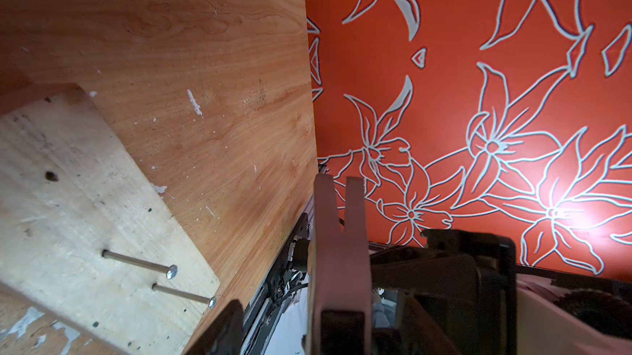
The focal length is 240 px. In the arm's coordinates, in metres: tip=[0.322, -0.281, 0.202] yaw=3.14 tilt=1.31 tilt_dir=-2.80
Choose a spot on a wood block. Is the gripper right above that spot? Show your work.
Wood block: at (44, 224)
Where the gripper would land: (72, 262)
Offset right in the picture ≈ -0.009 m
Offset up in the picture ≈ 0.023 m
Picture right, in the arm's axes = (cos(yaw), sin(yaw)) = (cos(3.14), sin(3.14)) = (-1.000, 0.002)
Picture up, in the arm's axes = (-sin(yaw), cos(yaw)) = (-0.002, -1.000)
Move = offset right * picture right + offset up * picture up = -0.009 * (-1.000, 0.002) + 0.023 * (-0.002, -1.000) = (0.009, -0.023) m
New position = tip + move = (0.322, -0.281) + (0.009, -0.023) = (0.331, -0.304) m
Length of the move = sqrt(0.009^2 + (-0.023)^2) = 0.025 m
Lined up (within 0.02 m)? 0.025 >= 0.02, so no
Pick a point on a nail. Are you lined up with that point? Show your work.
Nail: at (170, 271)
Where the gripper would land: (72, 262)
Offset right in the picture ≈ 0.015 m
Offset up in the picture ≈ -0.006 m
Picture right, in the arm's axes = (cos(yaw), sin(yaw)) = (cos(3.14), sin(3.14)) = (-1.000, 0.002)
Picture up, in the arm's axes = (-sin(yaw), cos(yaw)) = (-0.002, -1.000)
Move = offset right * picture right + offset up * picture up = 0.015 * (-1.000, 0.002) + (-0.006) * (-0.002, -1.000) = (-0.015, 0.006) m
New position = tip + move = (0.322, -0.281) + (-0.015, 0.006) = (0.307, -0.275) m
Length of the move = sqrt((-0.015)^2 + 0.006^2) = 0.016 m
Lined up (within 0.02 m)? 0.016 < 0.02, so yes
